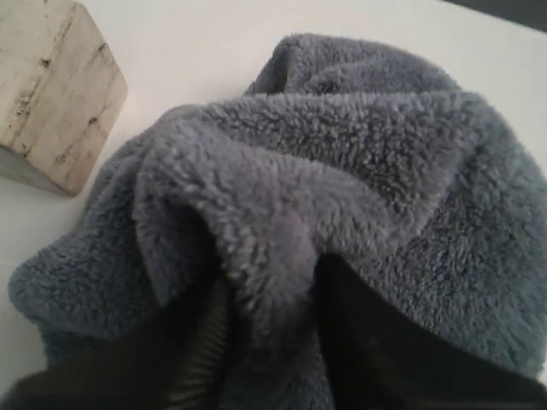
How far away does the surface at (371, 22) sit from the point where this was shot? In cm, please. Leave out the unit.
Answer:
30.2
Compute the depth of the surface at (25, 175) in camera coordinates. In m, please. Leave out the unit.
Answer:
0.223
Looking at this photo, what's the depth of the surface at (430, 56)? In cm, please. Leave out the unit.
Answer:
29.5
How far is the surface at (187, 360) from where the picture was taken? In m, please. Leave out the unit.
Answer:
0.064
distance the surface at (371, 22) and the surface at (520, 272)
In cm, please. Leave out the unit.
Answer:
22.4
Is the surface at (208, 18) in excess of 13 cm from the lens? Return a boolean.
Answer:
true
